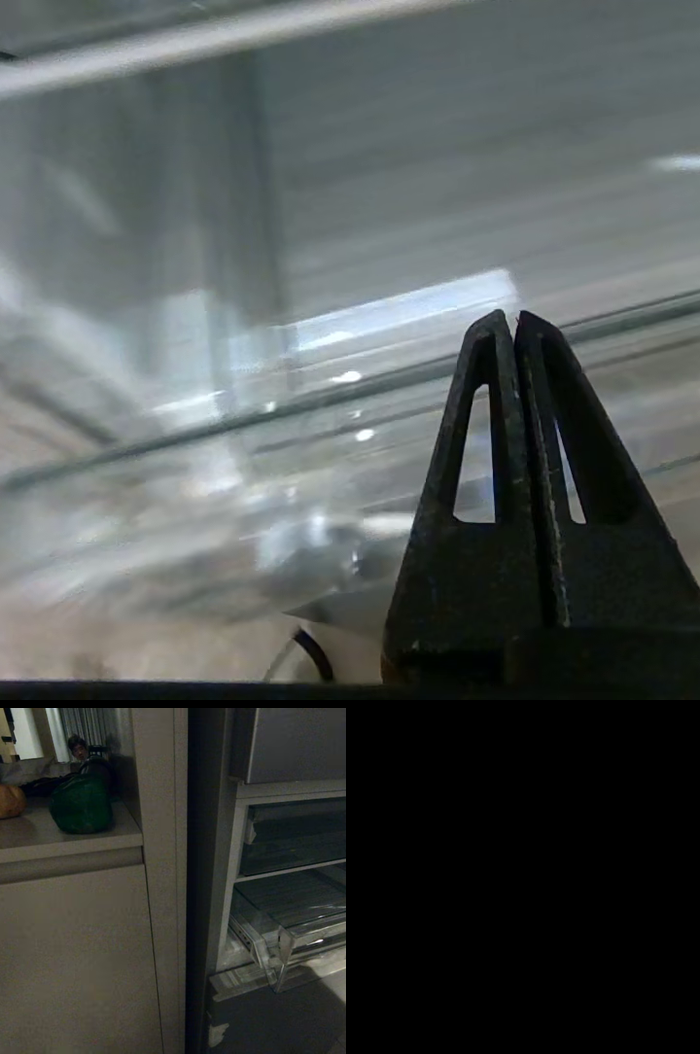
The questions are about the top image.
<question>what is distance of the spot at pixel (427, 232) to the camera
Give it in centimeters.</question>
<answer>The spot at pixel (427, 232) has a depth from the camera of 33.8 centimeters.</answer>
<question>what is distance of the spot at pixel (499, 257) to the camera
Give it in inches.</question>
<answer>Seen from the camera, the spot at pixel (499, 257) lies at a depth of 12.7 inches.</answer>
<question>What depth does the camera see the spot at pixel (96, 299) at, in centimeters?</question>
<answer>Looking through the camera, the spot at pixel (96, 299) is about 28.2 centimeters away.</answer>
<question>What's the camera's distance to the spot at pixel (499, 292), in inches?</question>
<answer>Relative to the camera, the spot at pixel (499, 292) sits at a depth of 12.4 inches.</answer>
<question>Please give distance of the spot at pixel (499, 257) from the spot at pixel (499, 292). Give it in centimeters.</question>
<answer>The spot at pixel (499, 257) and the spot at pixel (499, 292) sit about 2.0 centimeters from each other.</answer>
